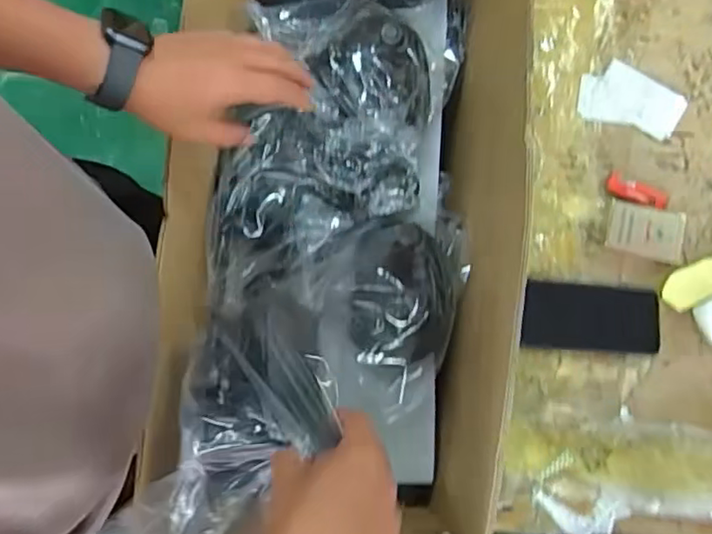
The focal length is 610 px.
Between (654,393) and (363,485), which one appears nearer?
(363,485)

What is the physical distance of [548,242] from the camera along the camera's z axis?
71.6 centimetres

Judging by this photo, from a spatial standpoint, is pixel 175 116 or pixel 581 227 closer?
pixel 175 116

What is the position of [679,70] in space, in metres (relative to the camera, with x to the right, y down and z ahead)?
(0.395, -0.241, 0.750)

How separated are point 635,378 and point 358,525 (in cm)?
44.0

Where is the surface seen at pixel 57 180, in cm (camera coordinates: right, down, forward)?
(-16.3, -4.7, 33.7)

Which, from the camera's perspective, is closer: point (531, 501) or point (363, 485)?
point (363, 485)

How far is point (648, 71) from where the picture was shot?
0.754 m

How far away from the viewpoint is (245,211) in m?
0.723

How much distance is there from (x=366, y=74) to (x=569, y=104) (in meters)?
0.248

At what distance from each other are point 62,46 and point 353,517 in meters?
0.391

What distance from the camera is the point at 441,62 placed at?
846 millimetres

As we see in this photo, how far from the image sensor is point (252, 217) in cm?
72.2

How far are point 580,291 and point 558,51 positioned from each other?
0.292 meters

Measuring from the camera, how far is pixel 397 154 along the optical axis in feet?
2.312

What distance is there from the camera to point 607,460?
67.3 cm

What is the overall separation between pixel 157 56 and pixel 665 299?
58.9 cm

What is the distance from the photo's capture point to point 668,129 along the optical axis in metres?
0.737

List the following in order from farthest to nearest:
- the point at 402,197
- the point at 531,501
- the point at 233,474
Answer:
1. the point at 402,197
2. the point at 531,501
3. the point at 233,474

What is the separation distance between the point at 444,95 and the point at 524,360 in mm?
387

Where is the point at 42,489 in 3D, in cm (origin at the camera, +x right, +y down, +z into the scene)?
(-16.5, 11.7, 32.4)

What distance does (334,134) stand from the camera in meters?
0.711

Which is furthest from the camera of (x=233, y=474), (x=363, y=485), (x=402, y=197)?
(x=402, y=197)
